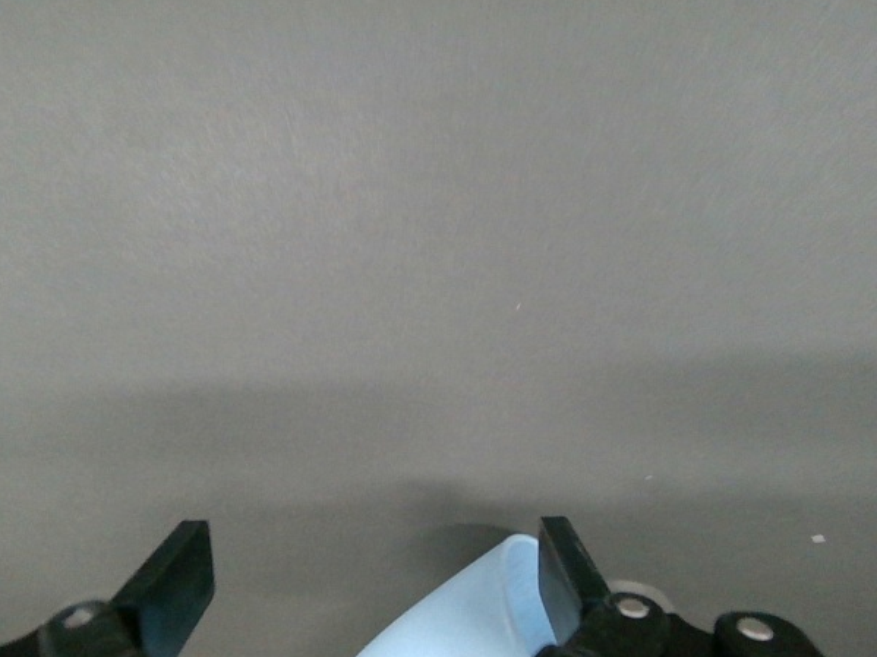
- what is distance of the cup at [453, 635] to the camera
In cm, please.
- 18.2 cm
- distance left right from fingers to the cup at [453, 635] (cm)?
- right 2.3 cm
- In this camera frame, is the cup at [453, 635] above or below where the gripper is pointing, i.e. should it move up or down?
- down
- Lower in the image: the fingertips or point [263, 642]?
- point [263, 642]
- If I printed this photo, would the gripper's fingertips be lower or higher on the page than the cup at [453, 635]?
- higher
